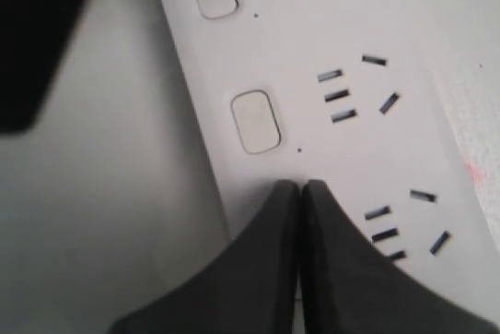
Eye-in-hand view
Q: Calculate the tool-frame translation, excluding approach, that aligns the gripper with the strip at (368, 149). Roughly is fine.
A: 2 centimeters right, 2 centimeters up
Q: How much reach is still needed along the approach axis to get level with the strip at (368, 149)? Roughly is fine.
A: About 1 centimeter
